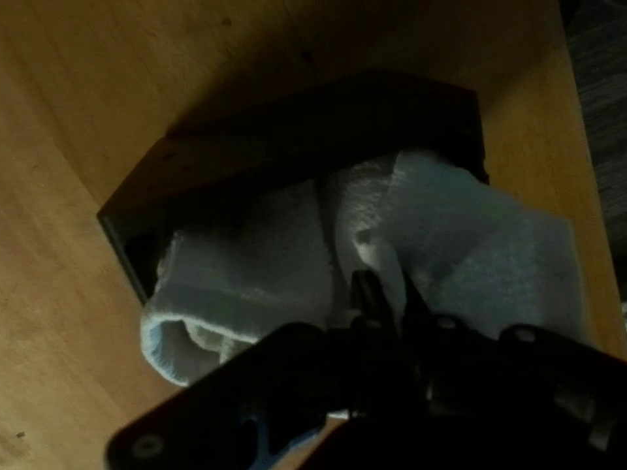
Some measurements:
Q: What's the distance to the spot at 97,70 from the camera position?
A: Approximately 0.264 m.
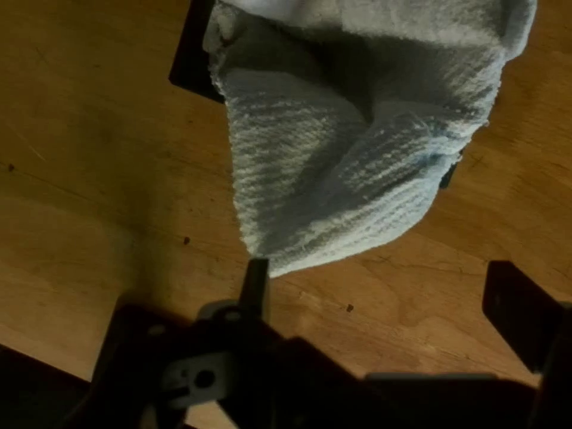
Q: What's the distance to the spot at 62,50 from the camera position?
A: Approximately 0.340 m.
